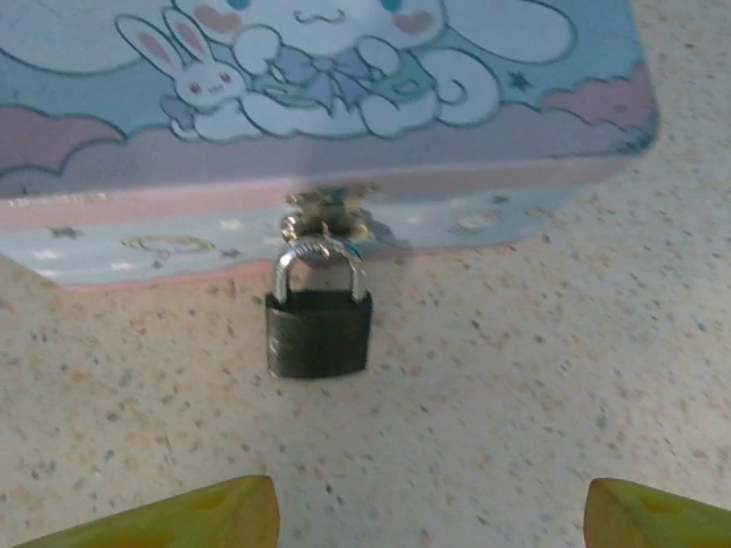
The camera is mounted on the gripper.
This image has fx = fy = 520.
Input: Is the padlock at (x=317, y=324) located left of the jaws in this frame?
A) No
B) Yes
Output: B) Yes
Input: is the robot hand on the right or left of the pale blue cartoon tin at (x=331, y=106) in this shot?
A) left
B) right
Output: B) right
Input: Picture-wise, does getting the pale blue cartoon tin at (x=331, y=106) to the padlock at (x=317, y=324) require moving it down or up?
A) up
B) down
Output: B) down
